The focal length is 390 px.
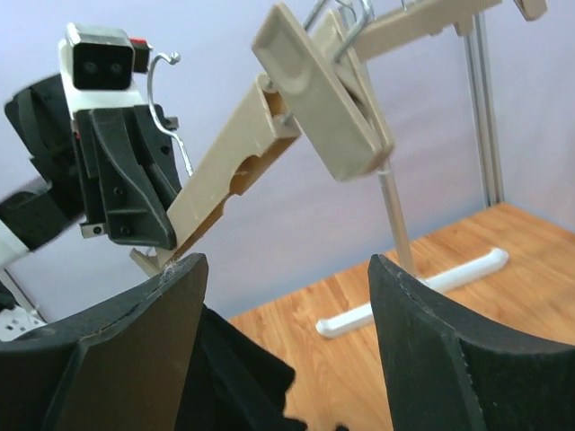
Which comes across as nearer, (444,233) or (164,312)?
(164,312)

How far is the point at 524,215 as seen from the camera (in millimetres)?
805

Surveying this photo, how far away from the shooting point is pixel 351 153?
0.115m

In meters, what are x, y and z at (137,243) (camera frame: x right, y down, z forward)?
(-0.105, 0.020, 0.273)

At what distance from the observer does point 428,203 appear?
0.877 meters

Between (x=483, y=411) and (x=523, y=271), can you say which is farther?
(x=523, y=271)

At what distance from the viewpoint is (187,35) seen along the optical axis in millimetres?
679

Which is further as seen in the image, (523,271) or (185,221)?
(523,271)

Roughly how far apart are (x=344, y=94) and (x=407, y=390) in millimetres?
82

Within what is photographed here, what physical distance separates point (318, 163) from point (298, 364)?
390 mm

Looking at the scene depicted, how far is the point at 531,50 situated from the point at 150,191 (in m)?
0.696

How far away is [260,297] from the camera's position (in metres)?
0.877

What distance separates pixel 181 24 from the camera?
0.672m

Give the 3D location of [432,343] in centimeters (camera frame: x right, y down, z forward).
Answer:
(2.9, 2.6, 7.6)

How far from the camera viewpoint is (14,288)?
2.544 feet

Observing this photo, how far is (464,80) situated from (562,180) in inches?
11.08

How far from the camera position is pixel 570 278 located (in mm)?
612
